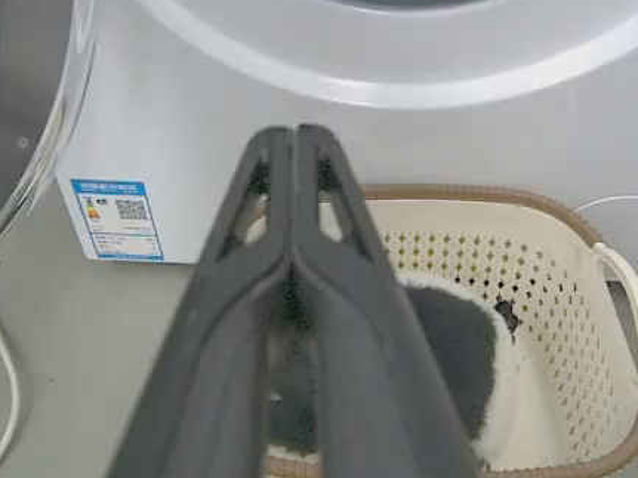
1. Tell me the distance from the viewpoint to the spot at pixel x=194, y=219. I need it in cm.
65.9 cm from the camera.
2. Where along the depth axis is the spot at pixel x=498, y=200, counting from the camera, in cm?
I'd say 59.2 cm.
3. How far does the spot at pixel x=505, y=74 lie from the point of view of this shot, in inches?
About 20.8 in from the camera.
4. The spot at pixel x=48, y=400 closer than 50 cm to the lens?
no
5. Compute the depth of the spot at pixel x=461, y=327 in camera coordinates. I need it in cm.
Around 54.4 cm.
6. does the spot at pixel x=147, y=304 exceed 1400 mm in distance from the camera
no
